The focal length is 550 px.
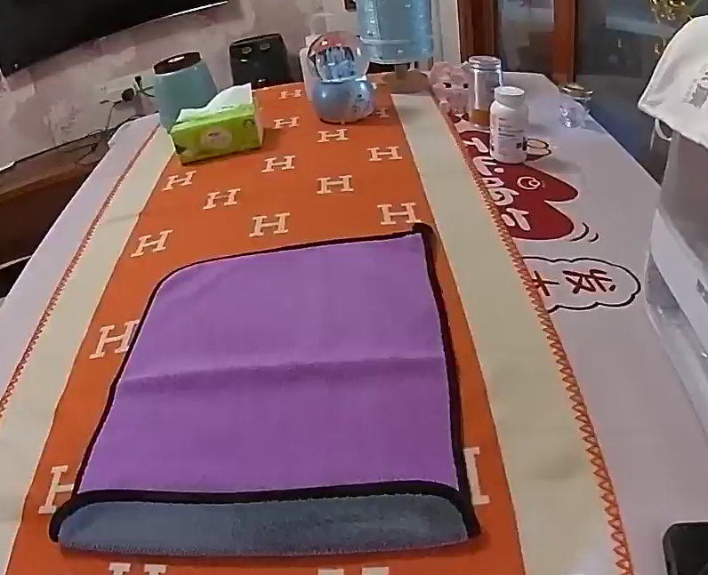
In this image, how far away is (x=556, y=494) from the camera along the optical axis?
32.8 centimetres

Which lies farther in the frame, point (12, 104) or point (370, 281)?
point (12, 104)

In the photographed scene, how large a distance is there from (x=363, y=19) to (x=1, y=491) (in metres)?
0.91

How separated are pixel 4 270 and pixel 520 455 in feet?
8.53

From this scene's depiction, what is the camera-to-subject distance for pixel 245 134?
0.81 m

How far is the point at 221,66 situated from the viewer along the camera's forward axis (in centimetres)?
225.6

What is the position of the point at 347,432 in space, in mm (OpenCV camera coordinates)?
(-5, 104, 383)

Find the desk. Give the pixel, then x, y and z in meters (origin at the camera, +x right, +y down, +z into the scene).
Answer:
[587,364], at (0.194, 0.056, 0.420)

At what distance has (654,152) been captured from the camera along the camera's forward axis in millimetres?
740

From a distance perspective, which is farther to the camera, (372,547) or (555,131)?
(555,131)

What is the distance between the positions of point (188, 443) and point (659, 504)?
1.154 ft

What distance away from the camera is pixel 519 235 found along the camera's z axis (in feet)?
1.89

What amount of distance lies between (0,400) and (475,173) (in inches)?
24.43

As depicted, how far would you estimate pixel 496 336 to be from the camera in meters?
0.45

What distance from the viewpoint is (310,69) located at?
856 millimetres

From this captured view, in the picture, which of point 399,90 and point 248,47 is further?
point 248,47

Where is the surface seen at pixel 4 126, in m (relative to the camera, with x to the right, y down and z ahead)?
(-1.686, -0.921, 2.252)

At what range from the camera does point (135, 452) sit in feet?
1.26
